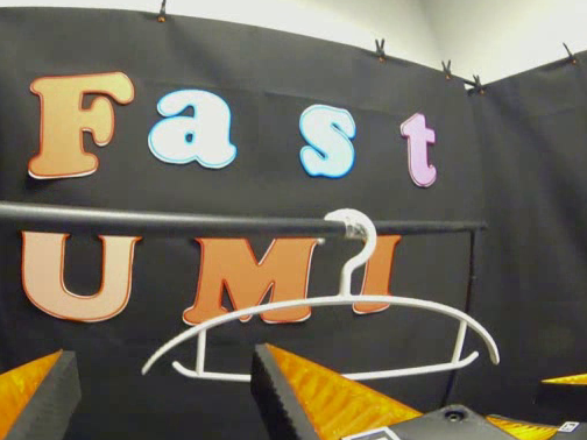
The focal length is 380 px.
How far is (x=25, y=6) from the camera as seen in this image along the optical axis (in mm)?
784

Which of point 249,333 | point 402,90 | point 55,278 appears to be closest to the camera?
point 55,278

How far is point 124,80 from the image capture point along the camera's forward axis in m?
0.880

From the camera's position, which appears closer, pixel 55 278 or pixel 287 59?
pixel 55 278

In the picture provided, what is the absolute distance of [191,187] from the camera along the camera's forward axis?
923 millimetres

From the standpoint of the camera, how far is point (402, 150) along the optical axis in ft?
3.907

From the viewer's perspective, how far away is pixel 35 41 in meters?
0.786

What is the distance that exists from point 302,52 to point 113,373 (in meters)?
1.219

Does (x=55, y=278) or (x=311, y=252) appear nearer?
(x=55, y=278)

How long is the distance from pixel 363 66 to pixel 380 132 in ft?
0.918

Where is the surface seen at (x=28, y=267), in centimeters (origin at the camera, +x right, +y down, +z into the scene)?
(-62.3, 14.9, 72.8)

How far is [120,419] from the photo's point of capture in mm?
818

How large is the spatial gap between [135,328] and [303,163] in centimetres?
67.5

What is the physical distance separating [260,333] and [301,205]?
0.409 m

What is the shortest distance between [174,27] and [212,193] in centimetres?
62.2

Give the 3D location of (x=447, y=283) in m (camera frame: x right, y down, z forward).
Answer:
(0.491, 0.223, 1.074)

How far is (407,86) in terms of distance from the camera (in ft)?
4.129

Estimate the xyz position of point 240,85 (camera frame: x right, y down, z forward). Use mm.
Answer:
(-137, -441, 1013)

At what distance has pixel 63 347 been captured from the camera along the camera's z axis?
764 millimetres

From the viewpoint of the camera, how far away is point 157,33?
95.4 centimetres

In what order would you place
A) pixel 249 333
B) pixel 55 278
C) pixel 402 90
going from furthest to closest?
1. pixel 402 90
2. pixel 249 333
3. pixel 55 278

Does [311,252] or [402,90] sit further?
[402,90]

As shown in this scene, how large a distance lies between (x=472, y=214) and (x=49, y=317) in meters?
1.292
